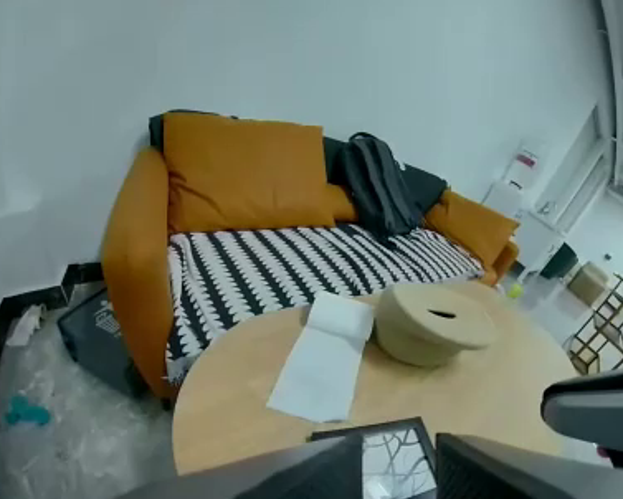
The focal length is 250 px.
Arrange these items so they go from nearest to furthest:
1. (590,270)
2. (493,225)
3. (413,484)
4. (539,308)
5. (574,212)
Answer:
(413,484) → (493,225) → (539,308) → (590,270) → (574,212)

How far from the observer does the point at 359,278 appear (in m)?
0.703

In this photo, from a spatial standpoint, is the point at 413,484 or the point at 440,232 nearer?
the point at 413,484

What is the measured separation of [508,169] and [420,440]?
2.249 m

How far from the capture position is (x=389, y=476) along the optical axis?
0.193 metres

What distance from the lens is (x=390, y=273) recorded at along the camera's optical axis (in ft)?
2.546

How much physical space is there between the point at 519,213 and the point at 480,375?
1.957 metres

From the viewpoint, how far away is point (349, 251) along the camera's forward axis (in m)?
0.802

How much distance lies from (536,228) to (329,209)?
261.7 cm

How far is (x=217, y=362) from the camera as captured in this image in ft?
1.017

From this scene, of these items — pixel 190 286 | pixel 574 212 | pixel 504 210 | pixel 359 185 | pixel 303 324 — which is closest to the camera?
pixel 303 324

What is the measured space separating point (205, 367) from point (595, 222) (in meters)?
6.546

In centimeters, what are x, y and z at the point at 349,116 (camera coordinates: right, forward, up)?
(13.7, 108.6, 59.0)

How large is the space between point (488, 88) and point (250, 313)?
5.764 feet

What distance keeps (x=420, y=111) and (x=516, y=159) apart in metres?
1.122

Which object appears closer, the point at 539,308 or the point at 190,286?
the point at 190,286

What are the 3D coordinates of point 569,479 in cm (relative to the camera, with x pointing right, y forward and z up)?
(5.8, 2.1, -5.4)

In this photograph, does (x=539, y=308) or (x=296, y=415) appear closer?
(x=296, y=415)

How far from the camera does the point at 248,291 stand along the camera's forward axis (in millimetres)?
561

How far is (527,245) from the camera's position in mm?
2154

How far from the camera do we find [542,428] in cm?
24.5

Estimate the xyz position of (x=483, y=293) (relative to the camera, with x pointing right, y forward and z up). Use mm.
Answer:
(545, 664, -123)

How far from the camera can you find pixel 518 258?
225.0cm
